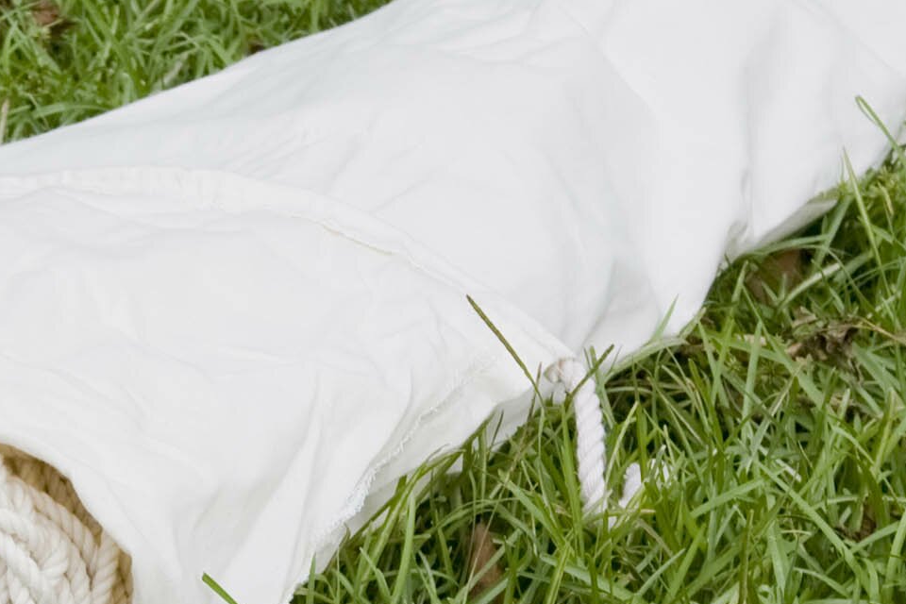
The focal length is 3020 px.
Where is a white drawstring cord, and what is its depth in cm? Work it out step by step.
Location: (590, 435)
Opposite edges: (563, 358), (612, 509)
Span in pixels = sqrt((612 - 563)^2 + (509 - 358)^2) = 159 px
True span: about 5.7 cm
Depth = focal length * true span / span in pixels = 3020 * 5.7 / 159 = 108.3 cm
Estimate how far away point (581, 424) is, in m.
1.082
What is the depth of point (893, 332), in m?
1.203
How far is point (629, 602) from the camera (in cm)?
101.3
